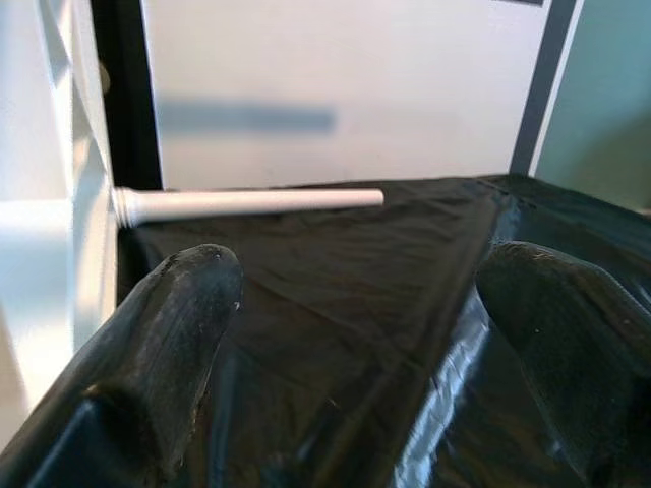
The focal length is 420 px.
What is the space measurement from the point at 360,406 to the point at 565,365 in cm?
21.5

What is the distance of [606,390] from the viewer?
6.3cm

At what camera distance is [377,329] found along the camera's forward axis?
1.156 feet

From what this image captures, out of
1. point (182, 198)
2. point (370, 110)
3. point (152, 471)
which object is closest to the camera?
point (152, 471)

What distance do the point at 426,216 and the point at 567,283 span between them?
56.6 cm

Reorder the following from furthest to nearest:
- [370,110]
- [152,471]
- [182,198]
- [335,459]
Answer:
[370,110] > [182,198] > [335,459] > [152,471]

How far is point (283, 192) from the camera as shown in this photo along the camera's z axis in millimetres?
552

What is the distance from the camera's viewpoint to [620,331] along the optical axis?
62 millimetres

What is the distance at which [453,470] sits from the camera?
0.239 m

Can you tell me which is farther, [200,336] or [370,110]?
[370,110]

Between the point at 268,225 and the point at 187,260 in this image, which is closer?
the point at 187,260

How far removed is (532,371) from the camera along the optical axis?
82 mm

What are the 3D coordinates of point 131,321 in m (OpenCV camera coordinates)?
(-0.031, 0.012, 0.065)

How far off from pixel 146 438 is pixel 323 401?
22.2 centimetres

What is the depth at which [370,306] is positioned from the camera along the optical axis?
0.386m

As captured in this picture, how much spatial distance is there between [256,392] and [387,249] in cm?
28.0

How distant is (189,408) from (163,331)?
1.7cm

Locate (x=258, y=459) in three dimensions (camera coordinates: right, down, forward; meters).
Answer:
(-0.038, 0.115, 0.224)

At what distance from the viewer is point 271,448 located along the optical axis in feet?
0.759

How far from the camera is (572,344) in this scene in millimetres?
70

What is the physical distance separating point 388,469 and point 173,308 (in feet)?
0.670

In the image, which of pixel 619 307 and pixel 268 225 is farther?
pixel 268 225

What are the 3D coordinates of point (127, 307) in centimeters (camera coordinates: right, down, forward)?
(-3.3, 1.0, 6.8)
